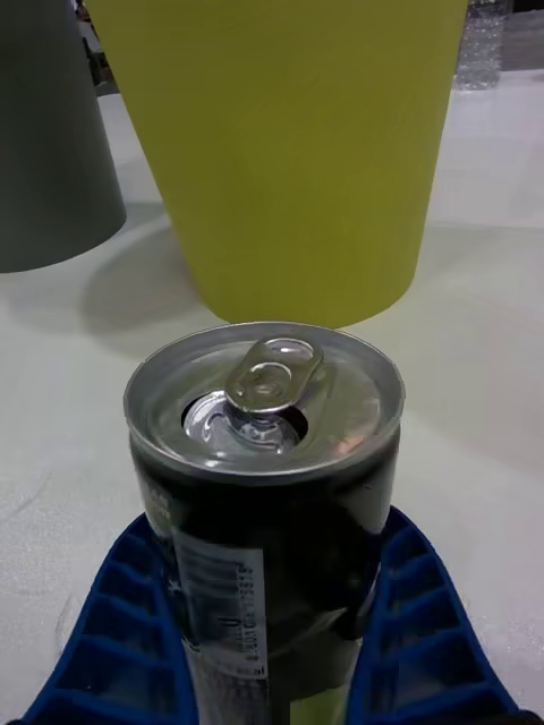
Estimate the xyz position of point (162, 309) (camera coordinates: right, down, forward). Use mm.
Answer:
(-72, -39, 307)

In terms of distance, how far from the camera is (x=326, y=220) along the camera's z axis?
0.706 ft

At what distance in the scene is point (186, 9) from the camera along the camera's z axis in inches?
6.18

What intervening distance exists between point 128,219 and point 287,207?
0.29 metres

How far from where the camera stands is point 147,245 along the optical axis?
391 mm

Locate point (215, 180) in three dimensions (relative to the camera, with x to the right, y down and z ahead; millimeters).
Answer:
(-24, -86, 206)

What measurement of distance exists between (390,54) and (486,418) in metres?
0.16

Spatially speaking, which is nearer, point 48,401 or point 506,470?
point 506,470

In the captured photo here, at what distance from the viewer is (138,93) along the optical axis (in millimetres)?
196

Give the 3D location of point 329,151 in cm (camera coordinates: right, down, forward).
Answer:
(2.7, -9.3, 19.2)

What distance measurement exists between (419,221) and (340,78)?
0.355ft

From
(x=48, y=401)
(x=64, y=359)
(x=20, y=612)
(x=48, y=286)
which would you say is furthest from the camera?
(x=48, y=286)

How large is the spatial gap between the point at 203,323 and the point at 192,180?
3.78 inches

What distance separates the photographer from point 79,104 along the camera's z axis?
13.94 inches

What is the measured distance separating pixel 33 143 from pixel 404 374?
320mm

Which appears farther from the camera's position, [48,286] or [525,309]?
[48,286]

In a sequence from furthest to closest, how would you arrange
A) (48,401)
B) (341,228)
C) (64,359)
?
(64,359) > (48,401) > (341,228)

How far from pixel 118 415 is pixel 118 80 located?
0.16 meters

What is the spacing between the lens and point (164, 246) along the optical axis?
1.261 ft

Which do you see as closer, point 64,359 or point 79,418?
point 79,418

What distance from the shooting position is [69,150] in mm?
356

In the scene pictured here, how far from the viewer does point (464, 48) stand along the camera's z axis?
2.013ft

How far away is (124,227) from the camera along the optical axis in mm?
432
